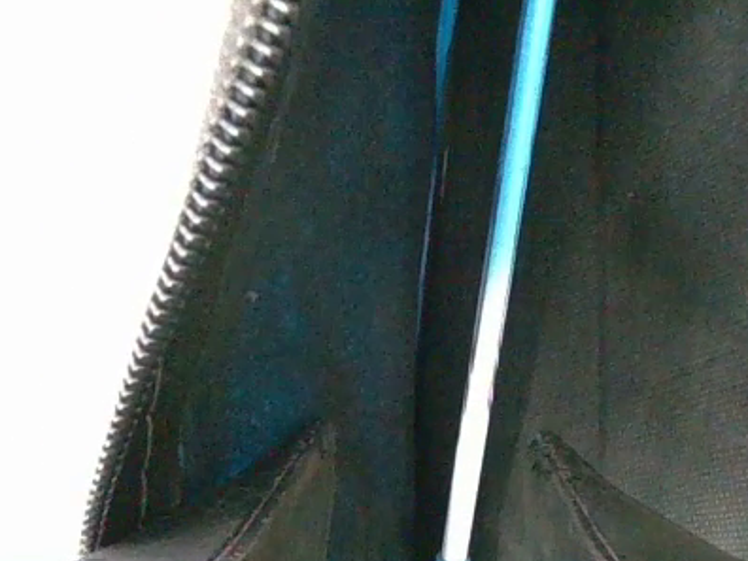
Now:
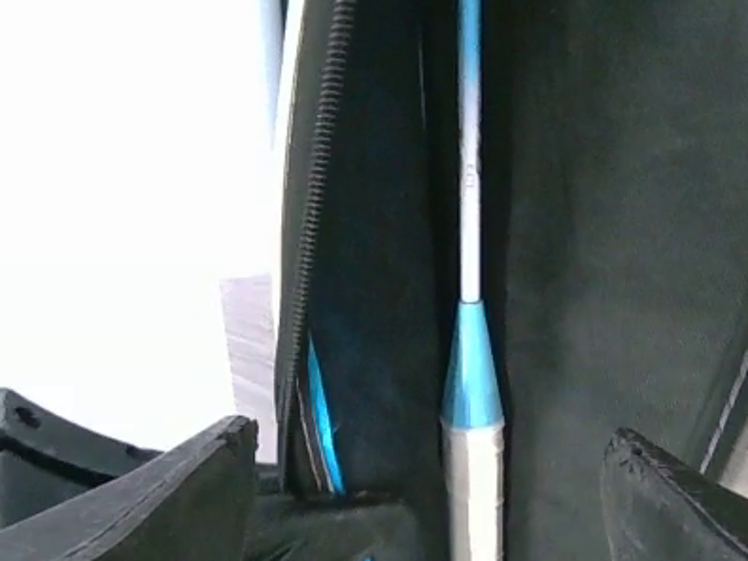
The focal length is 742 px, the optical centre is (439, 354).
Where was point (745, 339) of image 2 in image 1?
out of view
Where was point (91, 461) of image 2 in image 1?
moved
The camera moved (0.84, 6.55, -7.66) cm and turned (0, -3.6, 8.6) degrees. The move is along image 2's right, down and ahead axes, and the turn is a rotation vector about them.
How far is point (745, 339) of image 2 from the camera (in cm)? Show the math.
Same point in image 1: out of view, so can't triangulate
Estimated depth ~ 22.7 cm
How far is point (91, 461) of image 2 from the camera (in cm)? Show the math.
Same point in image 1: it moved, so can't triangulate
Estimated depth ~ 19.8 cm
